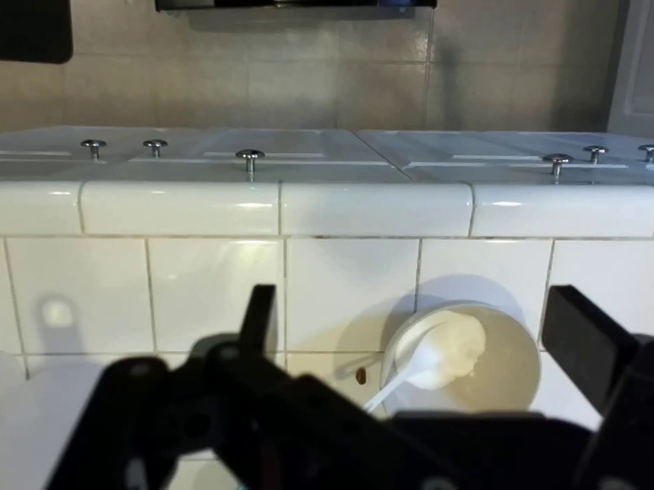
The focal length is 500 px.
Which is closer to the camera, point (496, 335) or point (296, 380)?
point (296, 380)

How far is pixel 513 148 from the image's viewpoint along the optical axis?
553mm

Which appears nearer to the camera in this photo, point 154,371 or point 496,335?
point 154,371

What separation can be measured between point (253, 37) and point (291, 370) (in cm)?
87.5

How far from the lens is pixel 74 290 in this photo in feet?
1.341

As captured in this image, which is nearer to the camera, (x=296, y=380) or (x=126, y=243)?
(x=296, y=380)

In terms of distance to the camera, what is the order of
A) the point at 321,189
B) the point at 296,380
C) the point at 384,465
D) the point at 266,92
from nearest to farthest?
the point at 384,465
the point at 296,380
the point at 321,189
the point at 266,92

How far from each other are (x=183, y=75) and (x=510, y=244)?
917mm

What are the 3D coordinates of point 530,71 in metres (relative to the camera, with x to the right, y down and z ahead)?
(0.462, -0.396, 1.145)

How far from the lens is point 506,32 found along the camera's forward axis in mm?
1120

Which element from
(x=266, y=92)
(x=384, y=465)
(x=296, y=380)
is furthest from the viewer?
(x=266, y=92)

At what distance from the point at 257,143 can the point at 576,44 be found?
923 mm

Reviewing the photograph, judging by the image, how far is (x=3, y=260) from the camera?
0.398 m

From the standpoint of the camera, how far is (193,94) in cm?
111.9

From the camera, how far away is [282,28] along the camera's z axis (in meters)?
1.093

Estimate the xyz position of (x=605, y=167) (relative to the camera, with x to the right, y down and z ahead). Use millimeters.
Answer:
(260, -72, 471)

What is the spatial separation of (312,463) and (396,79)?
1141 millimetres

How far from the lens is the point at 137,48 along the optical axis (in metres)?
1.088

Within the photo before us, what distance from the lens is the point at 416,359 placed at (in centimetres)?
43.2

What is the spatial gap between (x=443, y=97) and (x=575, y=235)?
2.650 feet

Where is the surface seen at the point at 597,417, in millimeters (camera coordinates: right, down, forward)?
(251, 161, 468)

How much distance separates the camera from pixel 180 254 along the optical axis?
0.405 m

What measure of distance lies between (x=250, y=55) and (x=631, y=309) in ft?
3.039
